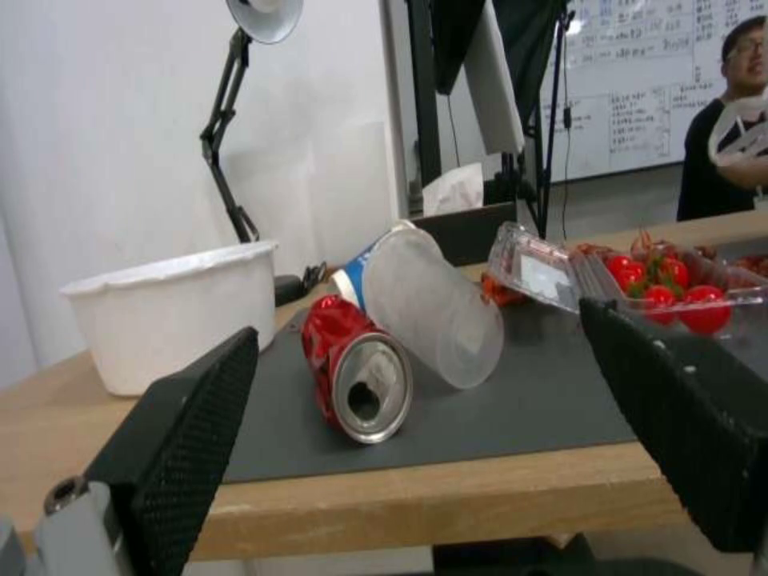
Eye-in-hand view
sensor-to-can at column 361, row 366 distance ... 24.5 cm
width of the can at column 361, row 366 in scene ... 6.4 cm
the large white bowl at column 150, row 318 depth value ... 36.0 cm
